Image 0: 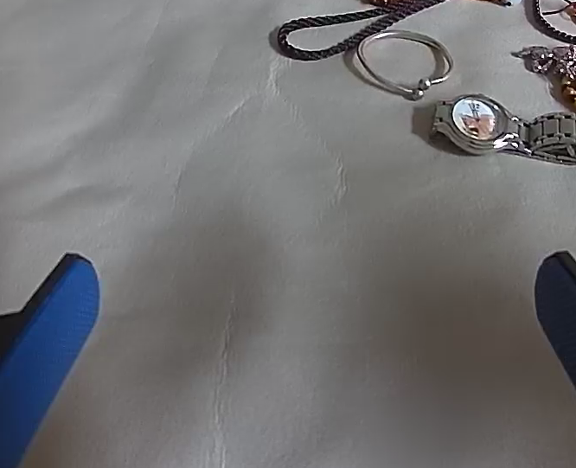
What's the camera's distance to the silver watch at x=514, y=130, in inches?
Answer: 8.1
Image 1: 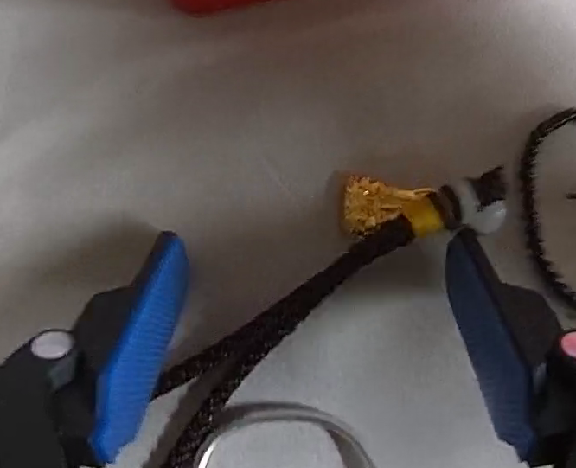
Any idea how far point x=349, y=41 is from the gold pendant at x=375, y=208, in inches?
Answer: 1.9
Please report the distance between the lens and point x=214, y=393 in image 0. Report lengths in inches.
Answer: 6.6
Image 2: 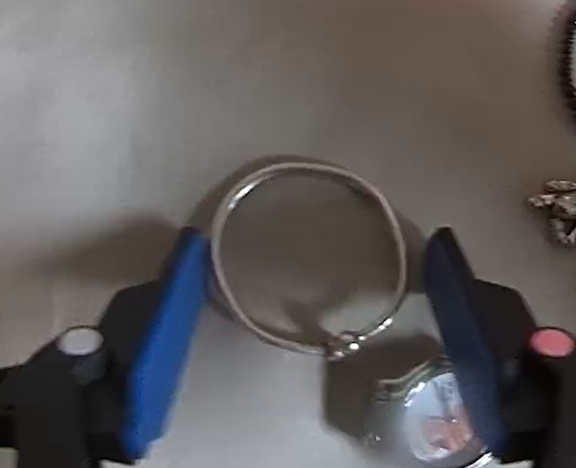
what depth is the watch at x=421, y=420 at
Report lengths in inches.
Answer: 4.5
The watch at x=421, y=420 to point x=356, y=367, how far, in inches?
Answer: 0.8
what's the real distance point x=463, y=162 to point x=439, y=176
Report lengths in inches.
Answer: 0.3
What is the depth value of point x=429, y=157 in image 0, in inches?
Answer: 8.2
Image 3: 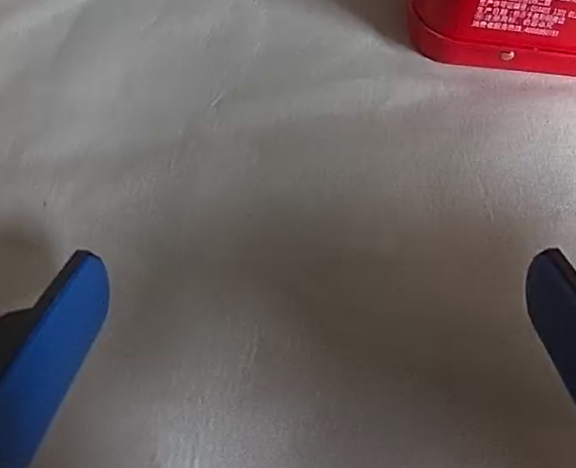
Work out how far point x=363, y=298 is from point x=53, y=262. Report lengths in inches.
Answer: 3.5
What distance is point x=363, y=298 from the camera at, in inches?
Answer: 5.5
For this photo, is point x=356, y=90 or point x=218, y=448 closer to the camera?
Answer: point x=218, y=448
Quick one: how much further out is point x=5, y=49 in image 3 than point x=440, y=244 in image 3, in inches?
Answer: 1.3
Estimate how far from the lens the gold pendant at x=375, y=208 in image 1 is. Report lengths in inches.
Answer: 5.0
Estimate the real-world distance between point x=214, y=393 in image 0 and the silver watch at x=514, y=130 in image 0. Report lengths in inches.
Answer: 6.2
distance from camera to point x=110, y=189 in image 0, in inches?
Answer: 8.5
